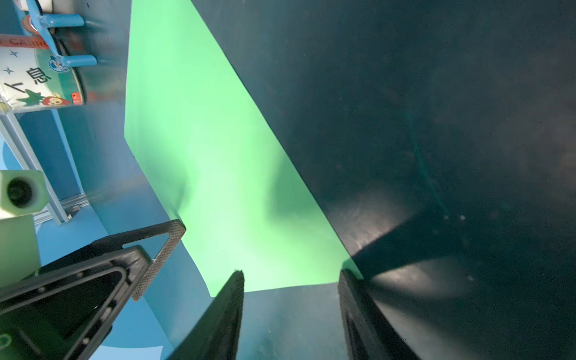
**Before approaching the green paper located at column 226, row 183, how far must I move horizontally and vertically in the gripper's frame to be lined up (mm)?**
Left: 37 millimeters; up: 24 millimeters

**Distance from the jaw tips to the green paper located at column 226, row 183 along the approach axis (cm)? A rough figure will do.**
5 centimeters

